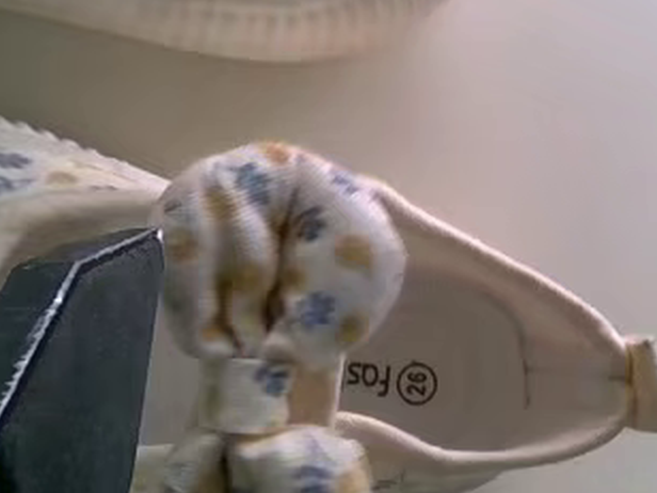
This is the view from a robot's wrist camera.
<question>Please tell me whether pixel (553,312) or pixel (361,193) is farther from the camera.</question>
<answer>pixel (553,312)</answer>
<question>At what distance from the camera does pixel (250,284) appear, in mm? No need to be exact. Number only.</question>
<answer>108</answer>
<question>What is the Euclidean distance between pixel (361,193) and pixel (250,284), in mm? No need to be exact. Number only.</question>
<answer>19</answer>
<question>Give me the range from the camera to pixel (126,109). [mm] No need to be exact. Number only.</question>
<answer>185</answer>
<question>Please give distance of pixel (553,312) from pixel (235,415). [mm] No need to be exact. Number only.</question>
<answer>76</answer>
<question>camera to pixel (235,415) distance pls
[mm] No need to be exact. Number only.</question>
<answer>107</answer>
